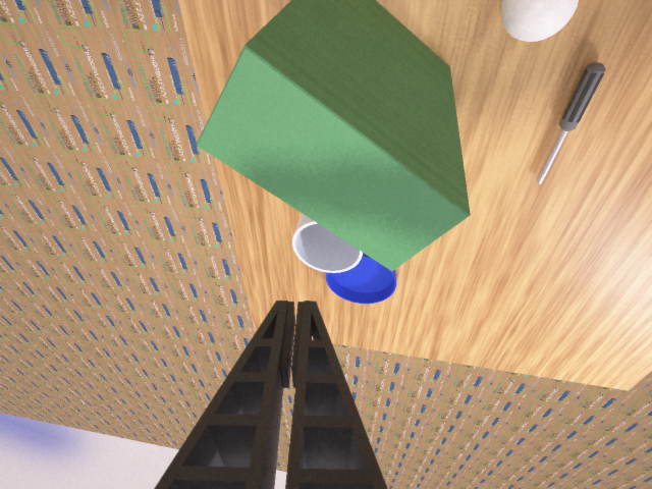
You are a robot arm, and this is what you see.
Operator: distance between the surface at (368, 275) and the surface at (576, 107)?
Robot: 30.2cm.
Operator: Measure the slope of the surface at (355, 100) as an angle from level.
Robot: 90 degrees.
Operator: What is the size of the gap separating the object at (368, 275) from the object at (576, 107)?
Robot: 19.1cm.
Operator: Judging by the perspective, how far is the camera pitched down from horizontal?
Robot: 45 degrees.
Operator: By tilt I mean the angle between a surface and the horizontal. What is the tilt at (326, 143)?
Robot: 0 degrees.
